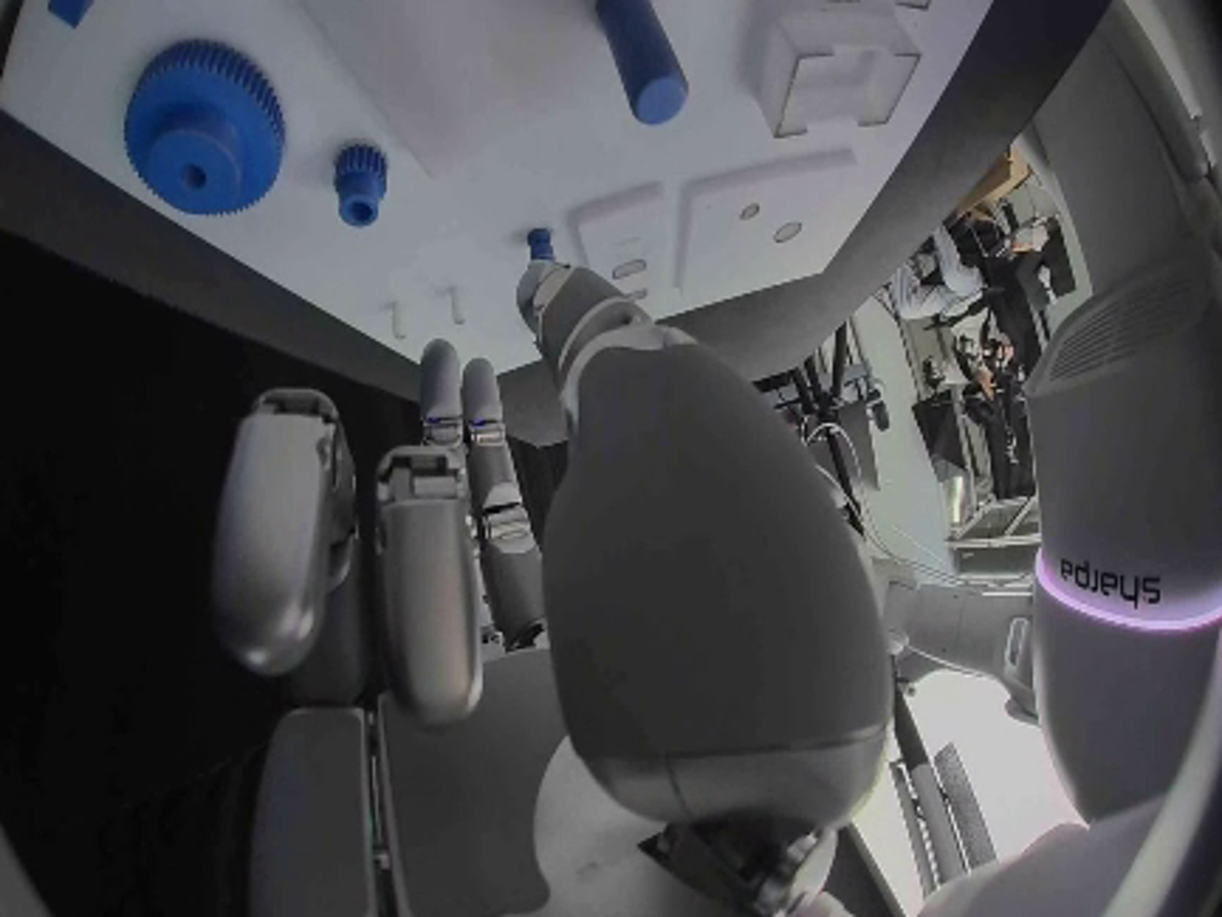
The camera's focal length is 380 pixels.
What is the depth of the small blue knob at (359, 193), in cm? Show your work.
Actual size ≈ 2.5 cm
Edge pixels: (359, 145), (359, 224)
Size in pixels = 224 - 145 = 79 px
Depth = focal length · actual size / size in pixels = 380 · 2.5 / 79 = 12.0 cm
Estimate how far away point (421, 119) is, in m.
0.111
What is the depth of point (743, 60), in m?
0.119
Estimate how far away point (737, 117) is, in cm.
14.9
